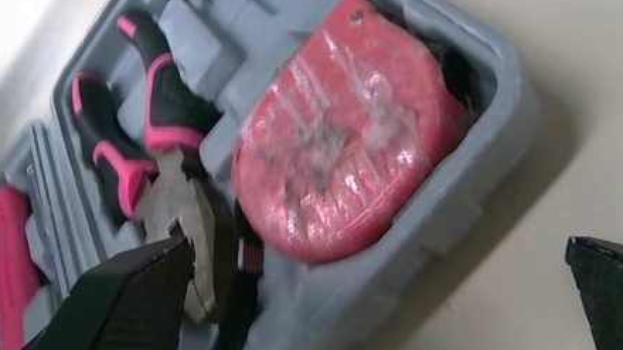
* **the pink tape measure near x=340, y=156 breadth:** 57 millimetres
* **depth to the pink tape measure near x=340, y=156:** 121 millimetres
